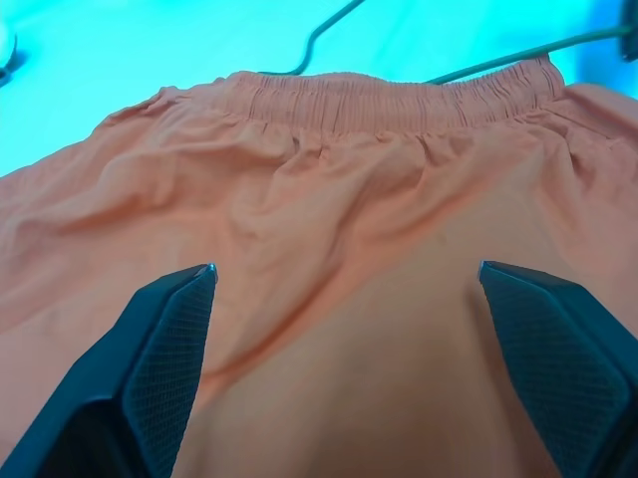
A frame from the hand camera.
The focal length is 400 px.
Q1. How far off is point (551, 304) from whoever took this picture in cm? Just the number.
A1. 7.4

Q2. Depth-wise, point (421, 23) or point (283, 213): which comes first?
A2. point (283, 213)

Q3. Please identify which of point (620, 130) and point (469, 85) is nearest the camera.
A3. point (620, 130)

